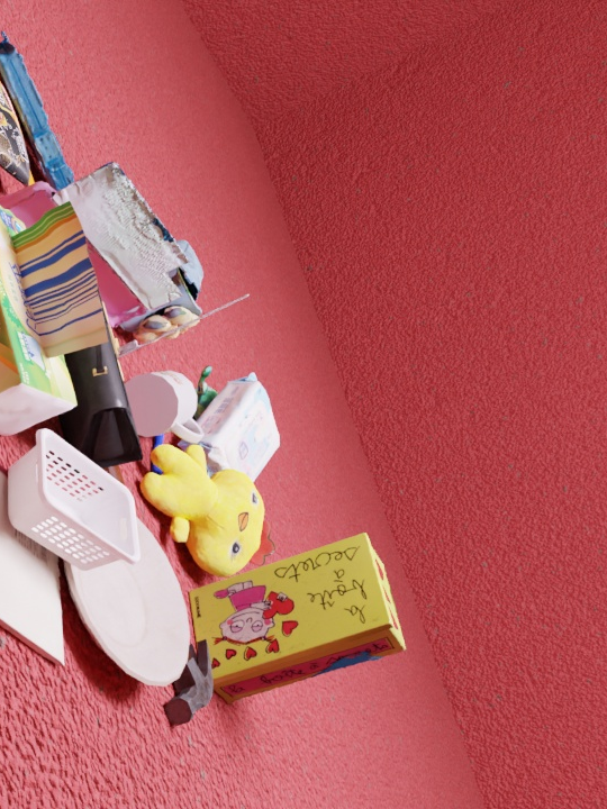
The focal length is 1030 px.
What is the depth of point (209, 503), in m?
1.19
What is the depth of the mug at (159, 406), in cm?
124.3
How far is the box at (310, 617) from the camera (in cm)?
115.7
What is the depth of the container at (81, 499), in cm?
87.3
